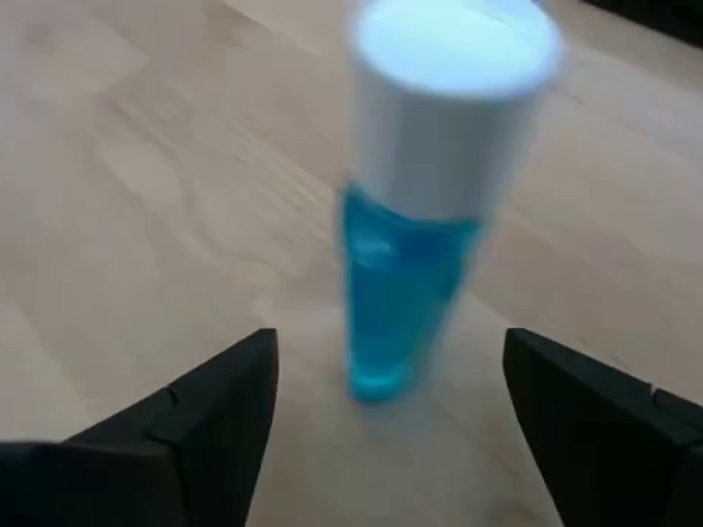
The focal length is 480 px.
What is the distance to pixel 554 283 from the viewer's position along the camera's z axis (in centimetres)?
13.6

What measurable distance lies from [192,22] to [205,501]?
8.48 inches

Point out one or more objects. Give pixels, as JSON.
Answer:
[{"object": "small blue bottle", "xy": [423, 207]}]

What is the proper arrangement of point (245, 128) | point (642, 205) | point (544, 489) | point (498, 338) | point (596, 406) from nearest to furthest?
point (596, 406)
point (544, 489)
point (498, 338)
point (642, 205)
point (245, 128)

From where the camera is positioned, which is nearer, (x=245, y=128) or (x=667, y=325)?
(x=667, y=325)

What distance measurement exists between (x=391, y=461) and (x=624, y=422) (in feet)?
0.19

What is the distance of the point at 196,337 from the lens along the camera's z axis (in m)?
0.13

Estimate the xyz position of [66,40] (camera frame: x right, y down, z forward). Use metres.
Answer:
(-0.128, -0.101, 0.209)

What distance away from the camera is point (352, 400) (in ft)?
0.39

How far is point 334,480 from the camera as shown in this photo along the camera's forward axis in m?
0.11

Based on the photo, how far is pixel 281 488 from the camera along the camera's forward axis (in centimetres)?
10.6

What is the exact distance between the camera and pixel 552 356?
0.09 m

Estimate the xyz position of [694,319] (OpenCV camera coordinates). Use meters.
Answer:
(0.094, 0.015, 0.128)

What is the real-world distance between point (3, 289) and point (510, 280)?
149mm

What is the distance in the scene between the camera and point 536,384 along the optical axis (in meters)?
0.09

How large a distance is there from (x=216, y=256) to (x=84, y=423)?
5.6 cm

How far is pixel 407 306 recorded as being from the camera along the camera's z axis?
0.259 ft

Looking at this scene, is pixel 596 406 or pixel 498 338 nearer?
pixel 596 406
